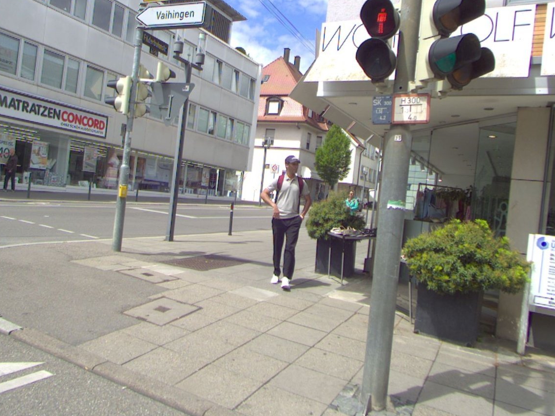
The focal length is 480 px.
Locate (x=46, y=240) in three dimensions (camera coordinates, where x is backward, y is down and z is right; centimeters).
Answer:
(-877, 60, -439)

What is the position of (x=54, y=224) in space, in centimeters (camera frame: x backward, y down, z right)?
(-1116, 39, -540)

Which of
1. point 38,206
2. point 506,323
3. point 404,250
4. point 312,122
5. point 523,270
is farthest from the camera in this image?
point 312,122

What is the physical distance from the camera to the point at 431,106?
3.39 metres

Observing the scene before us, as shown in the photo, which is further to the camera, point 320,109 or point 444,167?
point 444,167

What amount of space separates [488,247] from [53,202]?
53.8 ft

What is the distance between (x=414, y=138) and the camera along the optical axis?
3.46m

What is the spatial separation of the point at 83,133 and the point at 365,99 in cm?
1918

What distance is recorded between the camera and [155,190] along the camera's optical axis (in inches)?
1166

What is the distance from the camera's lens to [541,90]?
514 cm

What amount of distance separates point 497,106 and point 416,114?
2877 mm

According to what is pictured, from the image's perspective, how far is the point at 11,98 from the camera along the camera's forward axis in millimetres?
18519

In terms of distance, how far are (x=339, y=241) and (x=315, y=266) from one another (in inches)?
48.1

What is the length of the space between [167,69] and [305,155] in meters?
39.2

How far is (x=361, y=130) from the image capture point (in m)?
9.08

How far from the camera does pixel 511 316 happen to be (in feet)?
18.7

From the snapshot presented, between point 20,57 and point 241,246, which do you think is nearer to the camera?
point 241,246

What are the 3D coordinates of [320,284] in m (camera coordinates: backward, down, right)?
(-7.45, 1.11, 0.62)

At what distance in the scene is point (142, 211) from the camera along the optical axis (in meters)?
18.4

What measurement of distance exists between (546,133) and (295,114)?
4119 centimetres

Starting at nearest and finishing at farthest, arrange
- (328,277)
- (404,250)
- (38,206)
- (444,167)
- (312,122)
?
(404,250)
(328,277)
(444,167)
(38,206)
(312,122)

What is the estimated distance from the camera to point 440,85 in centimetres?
363

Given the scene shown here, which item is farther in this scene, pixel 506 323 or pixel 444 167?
pixel 444 167
